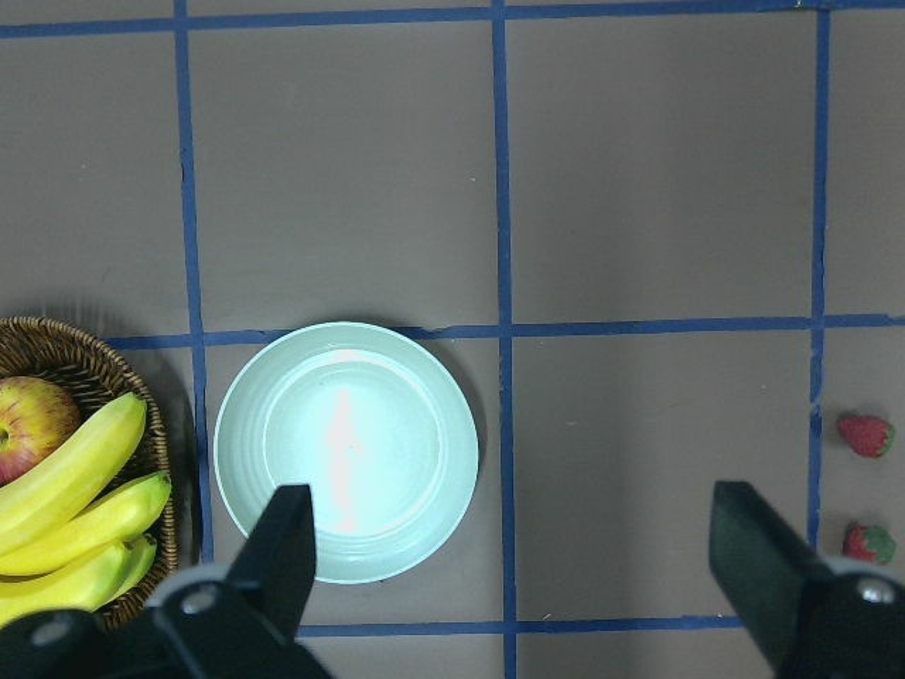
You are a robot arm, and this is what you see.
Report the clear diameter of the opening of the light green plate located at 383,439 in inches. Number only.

7.3

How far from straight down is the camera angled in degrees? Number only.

5

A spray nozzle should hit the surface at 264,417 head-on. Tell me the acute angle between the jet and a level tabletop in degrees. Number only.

72

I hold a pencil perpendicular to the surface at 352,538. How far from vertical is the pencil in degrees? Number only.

14

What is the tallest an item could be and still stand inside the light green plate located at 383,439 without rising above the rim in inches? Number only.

0.7

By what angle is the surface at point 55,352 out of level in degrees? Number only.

41

